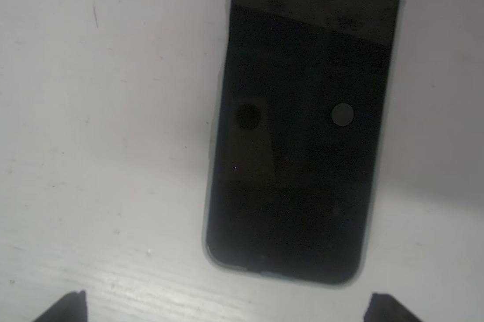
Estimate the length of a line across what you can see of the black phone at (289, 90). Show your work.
Physical span ≈ 7.2 cm
Edges: (222, 81), (385, 104)
Apparent span = √((385 - 222)² + (104 - 81)²) = 165 px
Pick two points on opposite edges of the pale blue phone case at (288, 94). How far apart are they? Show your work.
Physical span ≈ 7.2 cm
Edges: (222, 85), (383, 108)
Apparent span = √((383 - 222)² + (108 - 85)²) = 163 px
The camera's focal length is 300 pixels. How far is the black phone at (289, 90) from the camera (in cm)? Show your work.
Distance = focal length × physical span / apparent span = 300 × 7.2 / 165 = 13.1 cm
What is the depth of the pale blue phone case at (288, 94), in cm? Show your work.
Distance = focal length × physical span / apparent span = 300 × 7.2 / 163 = 13.3 cm
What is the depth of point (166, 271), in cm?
15.2
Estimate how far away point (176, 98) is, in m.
0.144
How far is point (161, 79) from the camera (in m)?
0.144
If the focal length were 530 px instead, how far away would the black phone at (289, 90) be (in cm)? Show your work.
Distance = focal length × physical span / apparent span = 530 × 7.2 / 165 = 23.1 cm
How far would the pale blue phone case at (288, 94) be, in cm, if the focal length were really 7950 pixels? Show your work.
Distance = focal length × physical span / apparent span = 7950 × 7.2 / 163 = 351.2 cm
